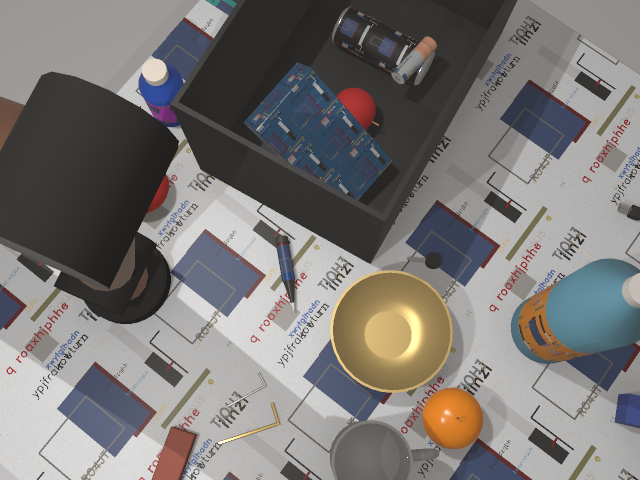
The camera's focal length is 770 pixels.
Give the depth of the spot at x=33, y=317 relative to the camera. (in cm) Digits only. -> 99.0
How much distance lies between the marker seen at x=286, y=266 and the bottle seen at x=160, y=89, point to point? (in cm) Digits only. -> 27.1
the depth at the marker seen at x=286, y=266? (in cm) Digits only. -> 98.9
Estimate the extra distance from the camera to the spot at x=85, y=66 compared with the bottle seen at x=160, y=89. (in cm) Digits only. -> 93.2
